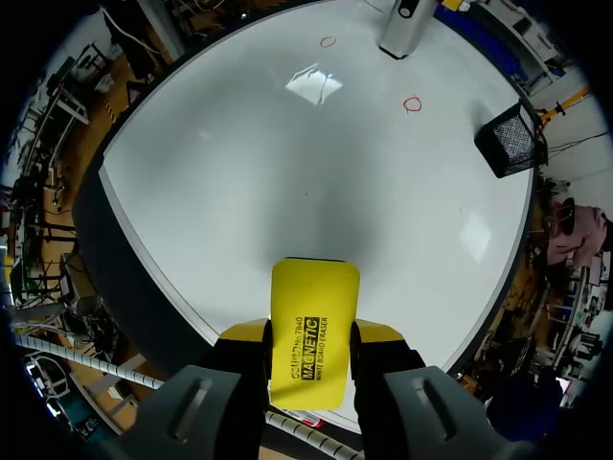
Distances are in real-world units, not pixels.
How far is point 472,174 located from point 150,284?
1.352ft

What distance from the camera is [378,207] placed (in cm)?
18.3

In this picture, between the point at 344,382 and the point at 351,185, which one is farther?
the point at 351,185

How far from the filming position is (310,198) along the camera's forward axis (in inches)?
7.13

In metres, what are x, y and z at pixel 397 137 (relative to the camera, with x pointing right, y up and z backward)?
(0.095, 0.107, -0.189)

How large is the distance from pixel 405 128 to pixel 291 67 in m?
0.161

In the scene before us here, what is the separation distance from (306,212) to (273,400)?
0.151 meters

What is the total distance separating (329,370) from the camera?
0.299 ft

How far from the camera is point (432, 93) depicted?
0.198 meters

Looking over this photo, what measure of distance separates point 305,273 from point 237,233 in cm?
10.3

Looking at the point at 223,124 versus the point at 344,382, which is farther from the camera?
the point at 223,124

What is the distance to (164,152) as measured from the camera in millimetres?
177

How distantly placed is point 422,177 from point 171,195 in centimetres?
27.0

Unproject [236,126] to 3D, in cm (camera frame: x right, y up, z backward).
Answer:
(-8.0, 11.6, -18.3)

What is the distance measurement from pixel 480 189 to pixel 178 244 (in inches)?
14.35

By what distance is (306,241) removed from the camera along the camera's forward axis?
0.179 metres

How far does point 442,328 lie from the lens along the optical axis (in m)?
0.180

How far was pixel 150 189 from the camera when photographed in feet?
0.572

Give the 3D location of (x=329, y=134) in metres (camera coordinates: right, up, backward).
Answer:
(0.019, 0.101, -0.186)

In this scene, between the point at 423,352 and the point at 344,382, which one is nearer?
the point at 344,382

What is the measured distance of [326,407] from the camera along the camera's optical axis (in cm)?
8.9
